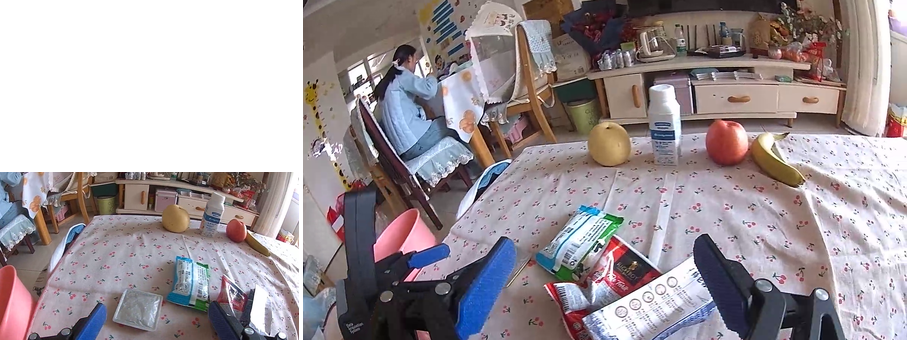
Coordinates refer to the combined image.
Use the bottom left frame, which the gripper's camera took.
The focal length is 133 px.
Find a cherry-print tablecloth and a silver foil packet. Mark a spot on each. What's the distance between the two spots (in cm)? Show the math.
Cherry-print tablecloth: at (137, 255), depth ≈ 28.8 cm
Silver foil packet: at (138, 311), depth ≈ 18.6 cm
Gap in the image plane ≈ 9.2 cm
Depth gap = 28.8 - 18.6 = 10.2 cm
Total distance = √(gap in the image plane² + depth gap²) = √(9.2² + 10.2²) = 13.7 cm
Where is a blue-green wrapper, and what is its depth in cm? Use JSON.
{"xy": [190, 284], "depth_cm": 21.1}
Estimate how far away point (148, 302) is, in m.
0.199
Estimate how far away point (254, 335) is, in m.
0.059
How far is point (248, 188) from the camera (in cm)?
118.3
